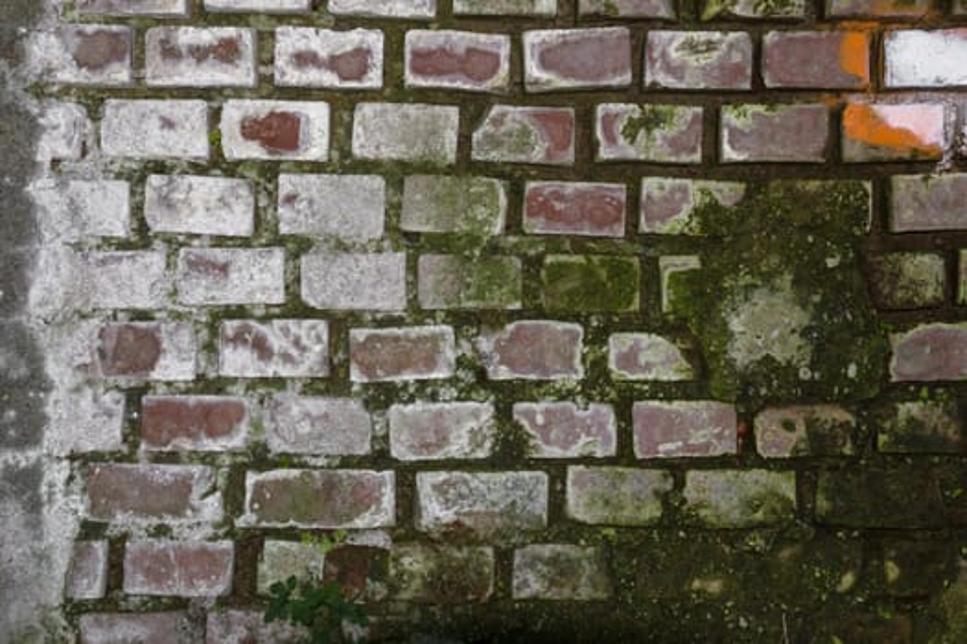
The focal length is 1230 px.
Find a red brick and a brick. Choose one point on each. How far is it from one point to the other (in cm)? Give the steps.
Red brick: at (177, 567), depth ≈ 140.6 cm
Brick: at (321, 499), depth ≈ 140.5 cm
Offset in the image plane ≈ 18.2 cm
Depth offset = 140.6 − 140.5 = 0.1 cm
Total distance = √(offset in the image plane² + depth offset²) = √(18.2² + 0.1²) = 18.2 cm
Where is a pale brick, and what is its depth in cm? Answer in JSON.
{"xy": [231, 276], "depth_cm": 139.1}
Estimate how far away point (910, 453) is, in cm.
141.7
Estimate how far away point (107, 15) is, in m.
1.38
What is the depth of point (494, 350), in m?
1.40
